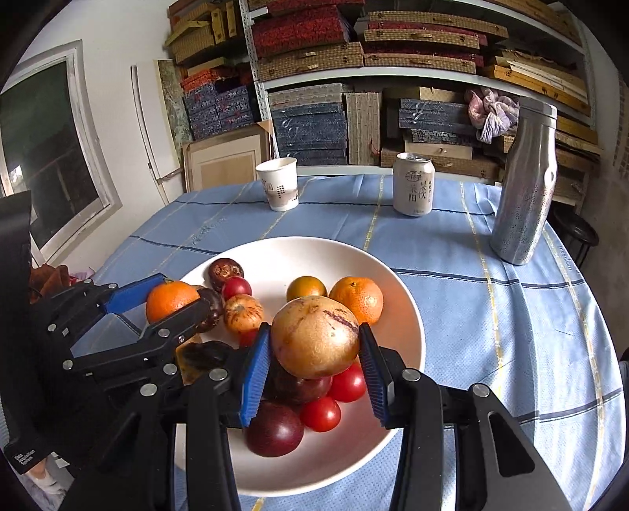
Of the paper cup and the white plate, nearest the camera position is the white plate.
The paper cup has a width of 6.0 centimetres.
Given the drink can and the tan-yellow passion fruit, the farther one from the lens is the drink can.
